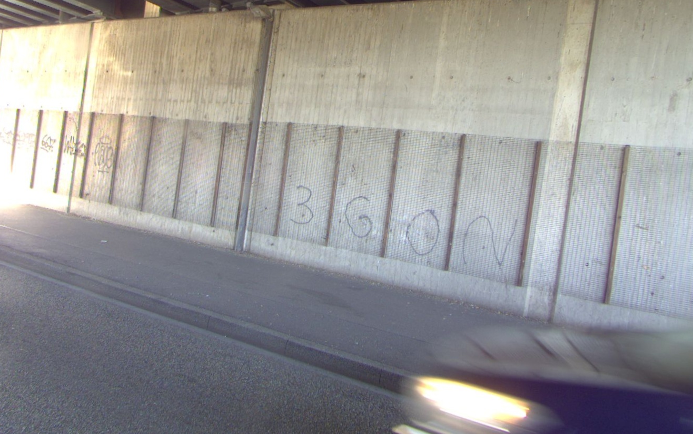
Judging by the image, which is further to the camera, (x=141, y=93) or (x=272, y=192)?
(x=141, y=93)

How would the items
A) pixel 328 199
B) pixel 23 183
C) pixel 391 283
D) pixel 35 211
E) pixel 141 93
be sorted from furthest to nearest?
pixel 23 183 → pixel 35 211 → pixel 141 93 → pixel 328 199 → pixel 391 283

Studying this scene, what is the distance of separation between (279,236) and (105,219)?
16.1ft

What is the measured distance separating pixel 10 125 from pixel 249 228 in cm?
868

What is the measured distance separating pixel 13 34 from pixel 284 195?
1025cm

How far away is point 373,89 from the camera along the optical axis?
8694 mm

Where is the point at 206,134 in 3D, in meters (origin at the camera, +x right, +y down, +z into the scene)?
(-2.85, -1.61, 10.34)

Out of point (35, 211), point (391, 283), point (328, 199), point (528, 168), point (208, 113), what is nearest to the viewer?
point (528, 168)

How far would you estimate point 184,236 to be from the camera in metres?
10.5

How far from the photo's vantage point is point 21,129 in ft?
43.8

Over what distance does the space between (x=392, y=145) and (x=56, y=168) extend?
29.4ft

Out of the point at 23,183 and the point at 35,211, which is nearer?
the point at 35,211

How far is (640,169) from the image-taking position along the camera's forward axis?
6969 mm

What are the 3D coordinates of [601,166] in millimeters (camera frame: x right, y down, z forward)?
(3363, -651, 7152)

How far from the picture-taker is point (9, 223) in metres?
9.78

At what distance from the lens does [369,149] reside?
28.5ft

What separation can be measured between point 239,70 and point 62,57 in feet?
19.2

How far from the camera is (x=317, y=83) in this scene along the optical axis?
918 cm

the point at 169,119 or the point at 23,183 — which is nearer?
the point at 169,119

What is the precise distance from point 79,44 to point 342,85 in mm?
7633

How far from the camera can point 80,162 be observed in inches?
482

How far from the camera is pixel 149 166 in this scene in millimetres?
11057

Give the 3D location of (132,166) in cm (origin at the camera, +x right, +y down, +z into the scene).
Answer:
(-481, -109, 1133)
